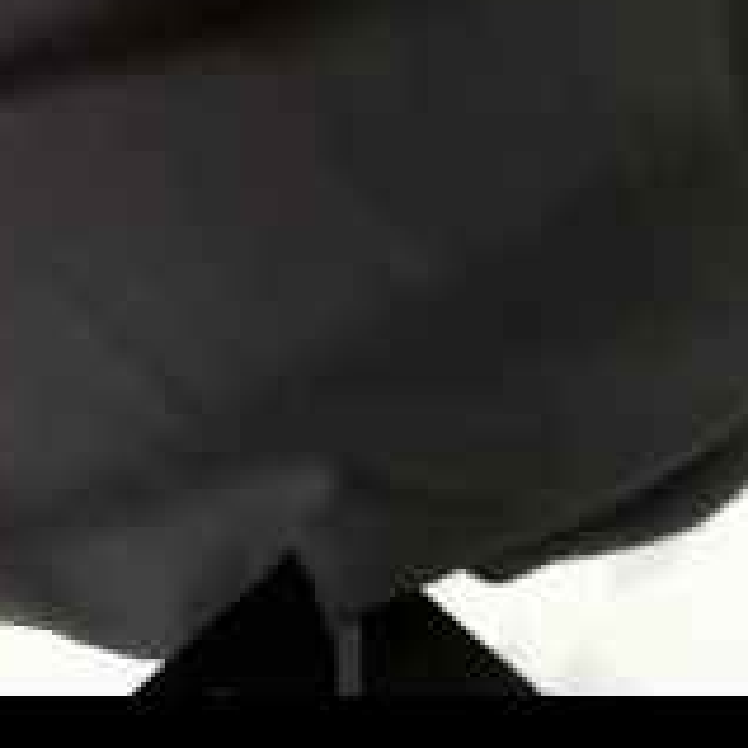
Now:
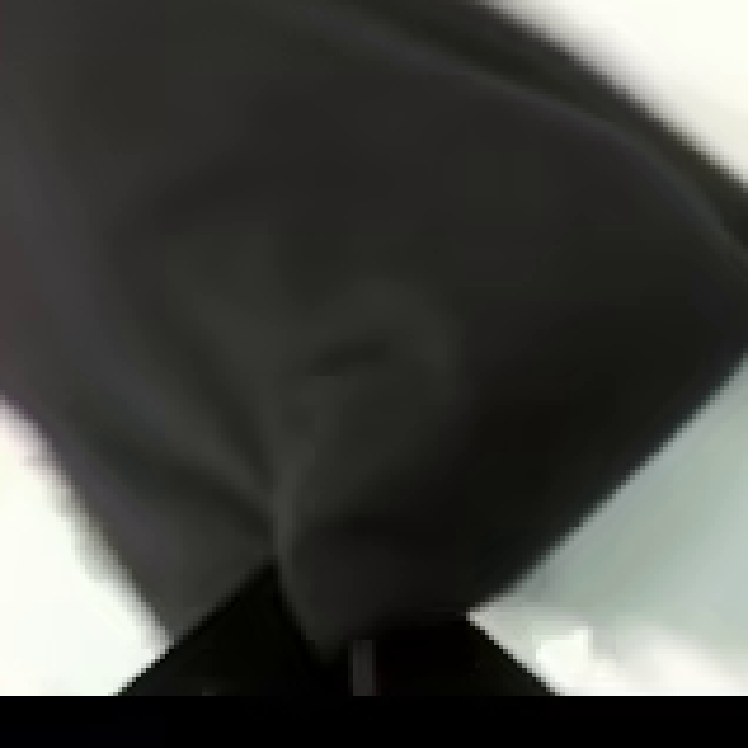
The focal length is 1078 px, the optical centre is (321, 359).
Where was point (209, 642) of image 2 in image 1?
on the gripper
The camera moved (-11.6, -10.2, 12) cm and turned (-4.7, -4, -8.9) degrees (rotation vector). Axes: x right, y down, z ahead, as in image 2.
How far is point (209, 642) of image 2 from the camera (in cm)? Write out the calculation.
Match in image 1: it moves with the camera, so can't triangulate
Depth by eye ≈ 14.6 cm
